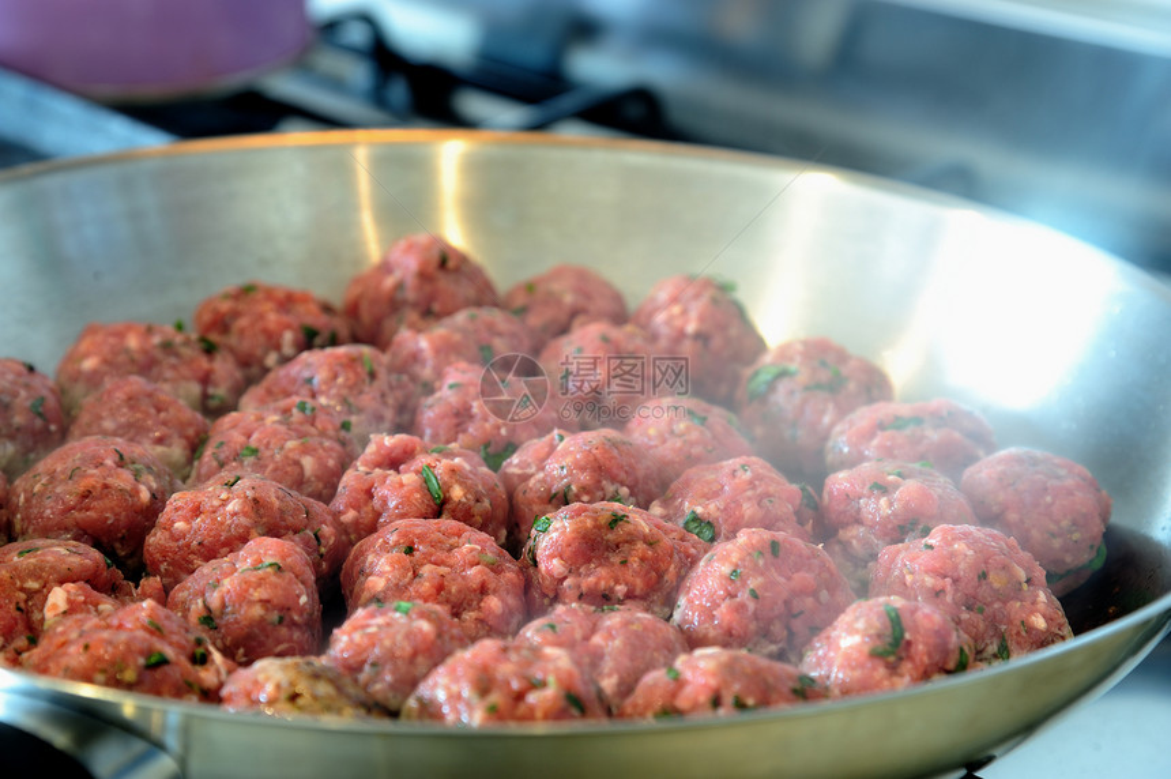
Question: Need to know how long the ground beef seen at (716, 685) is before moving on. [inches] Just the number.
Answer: 1.5

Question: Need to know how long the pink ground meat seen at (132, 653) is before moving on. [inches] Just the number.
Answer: 1.6

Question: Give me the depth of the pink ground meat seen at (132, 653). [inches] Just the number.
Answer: 13.8

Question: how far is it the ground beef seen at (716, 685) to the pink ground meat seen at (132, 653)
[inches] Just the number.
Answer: 4.8

